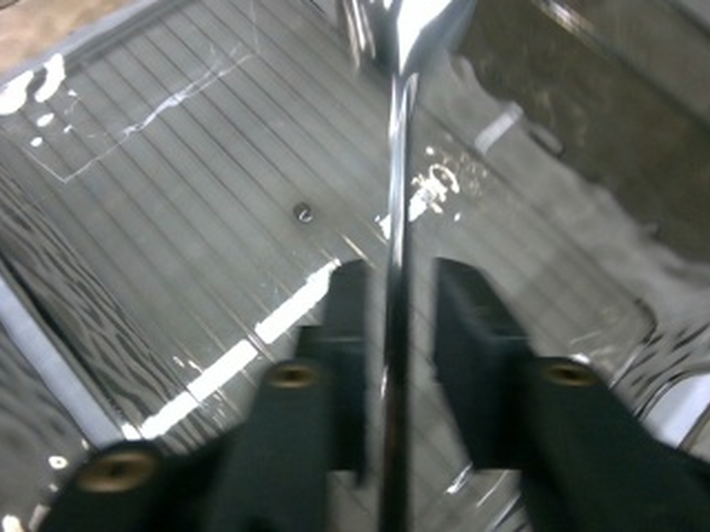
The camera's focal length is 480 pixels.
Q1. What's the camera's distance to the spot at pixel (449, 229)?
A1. Around 194 mm.

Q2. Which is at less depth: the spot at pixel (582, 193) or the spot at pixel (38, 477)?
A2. Pretty sure it's the spot at pixel (38, 477).

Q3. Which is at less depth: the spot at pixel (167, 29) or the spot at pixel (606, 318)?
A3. That's the spot at pixel (606, 318).

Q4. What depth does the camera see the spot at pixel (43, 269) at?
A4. About 177 mm from the camera.

